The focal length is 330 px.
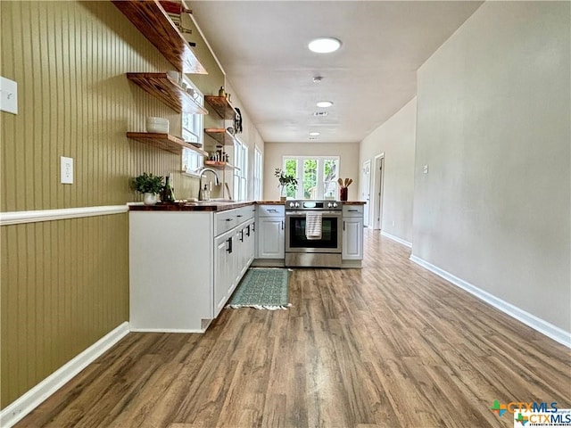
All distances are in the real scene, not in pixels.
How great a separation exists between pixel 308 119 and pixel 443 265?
5.10 m

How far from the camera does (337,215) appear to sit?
4.18 metres

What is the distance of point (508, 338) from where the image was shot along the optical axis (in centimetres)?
218

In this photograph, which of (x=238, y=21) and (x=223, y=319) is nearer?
(x=223, y=319)

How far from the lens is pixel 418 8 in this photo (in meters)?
3.08

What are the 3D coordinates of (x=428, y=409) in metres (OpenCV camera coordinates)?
(0.61, 0.83, 1.43)

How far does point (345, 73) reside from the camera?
4.78m

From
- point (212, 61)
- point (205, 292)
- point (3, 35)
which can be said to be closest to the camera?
point (3, 35)

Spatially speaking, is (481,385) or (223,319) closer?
(481,385)

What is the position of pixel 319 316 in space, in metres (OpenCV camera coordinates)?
(0.26, 0.78, 2.54)

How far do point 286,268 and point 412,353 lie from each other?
2.39m

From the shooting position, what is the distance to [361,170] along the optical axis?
422 inches

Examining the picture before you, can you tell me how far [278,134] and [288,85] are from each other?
14.5 feet

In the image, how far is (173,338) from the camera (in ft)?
6.99

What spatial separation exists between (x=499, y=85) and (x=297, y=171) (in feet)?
28.0

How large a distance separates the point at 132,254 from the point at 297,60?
3.32m

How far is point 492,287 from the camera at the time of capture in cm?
287

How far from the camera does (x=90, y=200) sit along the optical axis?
5.84 feet

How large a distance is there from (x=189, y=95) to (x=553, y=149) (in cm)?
259

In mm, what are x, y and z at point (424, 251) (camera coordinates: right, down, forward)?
(1818, 485, 4383)

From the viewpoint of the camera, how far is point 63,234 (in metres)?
1.59

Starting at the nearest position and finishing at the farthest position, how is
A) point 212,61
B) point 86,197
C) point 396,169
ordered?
point 86,197
point 212,61
point 396,169

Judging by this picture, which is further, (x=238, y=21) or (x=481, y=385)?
(x=238, y=21)
